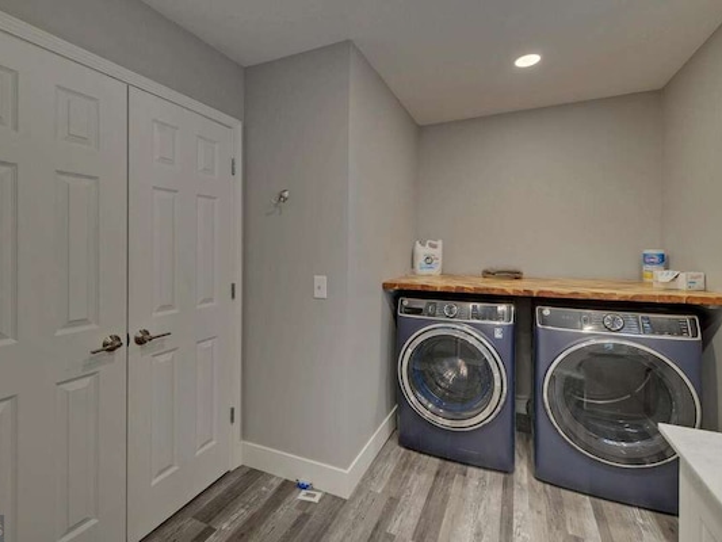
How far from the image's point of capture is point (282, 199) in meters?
1.97

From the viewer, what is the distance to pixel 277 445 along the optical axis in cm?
205

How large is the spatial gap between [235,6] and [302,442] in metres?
2.22

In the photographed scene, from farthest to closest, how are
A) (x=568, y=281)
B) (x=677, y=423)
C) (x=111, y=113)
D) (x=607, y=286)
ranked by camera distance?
(x=568, y=281) → (x=607, y=286) → (x=677, y=423) → (x=111, y=113)

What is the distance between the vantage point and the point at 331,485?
1902 millimetres

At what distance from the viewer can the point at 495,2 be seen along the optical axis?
1.53 meters

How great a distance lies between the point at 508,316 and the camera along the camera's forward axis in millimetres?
2043

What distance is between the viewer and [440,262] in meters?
2.85

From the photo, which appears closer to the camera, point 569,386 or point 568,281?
point 569,386

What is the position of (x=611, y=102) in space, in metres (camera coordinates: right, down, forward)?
(1.79, -1.20, 2.50)

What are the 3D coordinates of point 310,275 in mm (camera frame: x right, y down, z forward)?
(-281, 26, 1923)

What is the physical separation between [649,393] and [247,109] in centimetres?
275

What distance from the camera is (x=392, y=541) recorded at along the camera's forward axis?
1.59m

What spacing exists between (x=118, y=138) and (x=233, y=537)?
184 cm

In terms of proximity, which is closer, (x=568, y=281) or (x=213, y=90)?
(x=213, y=90)

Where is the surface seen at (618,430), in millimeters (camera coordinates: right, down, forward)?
(1379, 854, 1883)

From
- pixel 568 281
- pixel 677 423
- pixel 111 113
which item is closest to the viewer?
pixel 111 113

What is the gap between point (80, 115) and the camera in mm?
1316

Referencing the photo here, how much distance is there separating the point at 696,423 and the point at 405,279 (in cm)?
163

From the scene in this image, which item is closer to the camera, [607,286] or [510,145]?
[607,286]

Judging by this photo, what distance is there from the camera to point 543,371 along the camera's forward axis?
193cm

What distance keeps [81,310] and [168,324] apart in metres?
0.38

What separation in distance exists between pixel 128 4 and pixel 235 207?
3.20 ft
